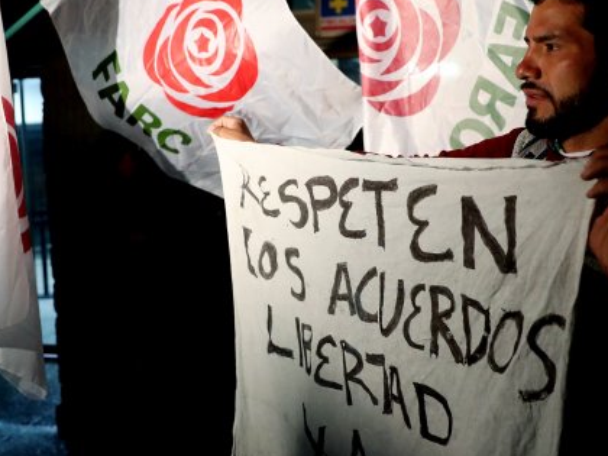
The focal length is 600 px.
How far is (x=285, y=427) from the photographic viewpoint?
2259mm

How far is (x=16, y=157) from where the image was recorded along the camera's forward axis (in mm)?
2595

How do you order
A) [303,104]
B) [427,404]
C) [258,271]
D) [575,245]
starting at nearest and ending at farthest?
[575,245]
[427,404]
[258,271]
[303,104]

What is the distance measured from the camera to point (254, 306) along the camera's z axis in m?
2.31

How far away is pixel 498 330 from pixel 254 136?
1.57 meters

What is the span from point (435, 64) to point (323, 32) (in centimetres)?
129

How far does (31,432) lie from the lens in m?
5.13

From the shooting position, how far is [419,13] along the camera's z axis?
8.92 ft

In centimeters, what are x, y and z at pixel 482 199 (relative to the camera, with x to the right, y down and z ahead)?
(51, -8, 175)

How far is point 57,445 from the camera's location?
16.1ft

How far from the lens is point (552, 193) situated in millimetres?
1612

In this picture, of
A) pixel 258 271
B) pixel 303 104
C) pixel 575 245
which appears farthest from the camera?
pixel 303 104

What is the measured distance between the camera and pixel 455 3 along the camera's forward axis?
267cm

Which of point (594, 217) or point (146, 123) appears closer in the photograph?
point (594, 217)

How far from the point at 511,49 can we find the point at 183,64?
1512mm

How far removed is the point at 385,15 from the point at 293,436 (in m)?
1.86

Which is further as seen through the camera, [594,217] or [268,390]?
[268,390]

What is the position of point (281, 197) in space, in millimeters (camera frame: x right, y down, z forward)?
(-81, -110, 2170)

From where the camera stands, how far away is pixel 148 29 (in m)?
2.92

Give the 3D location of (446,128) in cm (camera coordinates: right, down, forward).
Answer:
(65, -45, 276)

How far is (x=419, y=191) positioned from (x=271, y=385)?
95 cm

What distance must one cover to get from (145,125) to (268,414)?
1533mm

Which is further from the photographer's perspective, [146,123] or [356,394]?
[146,123]
